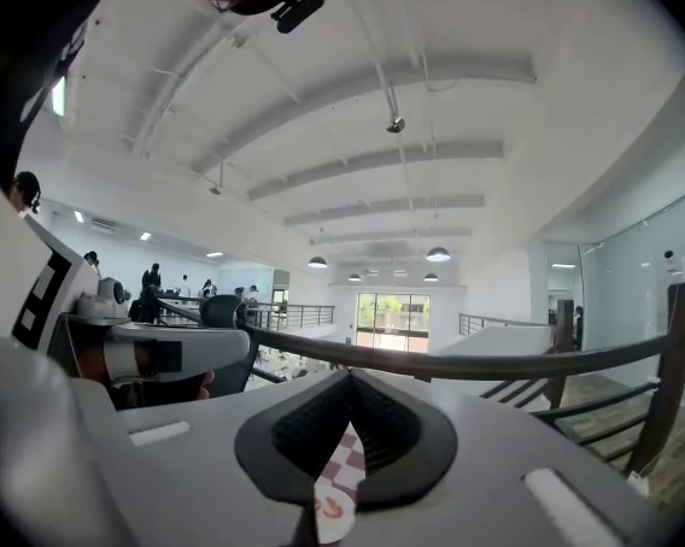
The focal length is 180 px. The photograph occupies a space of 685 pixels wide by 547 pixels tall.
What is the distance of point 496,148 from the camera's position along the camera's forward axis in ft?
6.958

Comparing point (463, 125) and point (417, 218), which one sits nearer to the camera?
point (463, 125)

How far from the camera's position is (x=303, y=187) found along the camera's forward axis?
385.7cm

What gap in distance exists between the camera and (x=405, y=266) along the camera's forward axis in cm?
571.7

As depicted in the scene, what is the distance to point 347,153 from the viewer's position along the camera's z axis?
295.9 centimetres

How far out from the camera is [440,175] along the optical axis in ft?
9.911

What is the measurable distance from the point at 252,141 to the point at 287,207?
244.7 centimetres

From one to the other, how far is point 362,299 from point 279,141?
4.891 m

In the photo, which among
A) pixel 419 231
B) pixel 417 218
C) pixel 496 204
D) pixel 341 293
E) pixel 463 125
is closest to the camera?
pixel 463 125

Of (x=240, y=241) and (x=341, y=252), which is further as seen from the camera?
(x=341, y=252)

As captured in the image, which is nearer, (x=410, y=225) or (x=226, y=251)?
(x=226, y=251)

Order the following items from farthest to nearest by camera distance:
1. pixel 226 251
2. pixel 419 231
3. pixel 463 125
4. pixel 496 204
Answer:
pixel 419 231, pixel 226 251, pixel 496 204, pixel 463 125

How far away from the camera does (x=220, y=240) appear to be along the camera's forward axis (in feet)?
12.425

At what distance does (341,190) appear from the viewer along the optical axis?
3976 mm

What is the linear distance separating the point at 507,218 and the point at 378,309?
4.276 metres

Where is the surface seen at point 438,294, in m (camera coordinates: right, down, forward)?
(2.940, 0.645, 5.163)

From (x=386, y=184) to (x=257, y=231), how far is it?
344.8 centimetres

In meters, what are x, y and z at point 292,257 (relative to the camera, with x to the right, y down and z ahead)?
(-1.591, -0.518, 5.690)

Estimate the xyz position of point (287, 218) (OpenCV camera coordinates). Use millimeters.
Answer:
(-1677, -1674, 5348)

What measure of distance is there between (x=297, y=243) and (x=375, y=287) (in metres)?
2.911

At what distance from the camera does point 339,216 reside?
186.09 inches

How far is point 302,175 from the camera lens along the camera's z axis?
3536 millimetres

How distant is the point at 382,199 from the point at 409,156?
4.862 feet
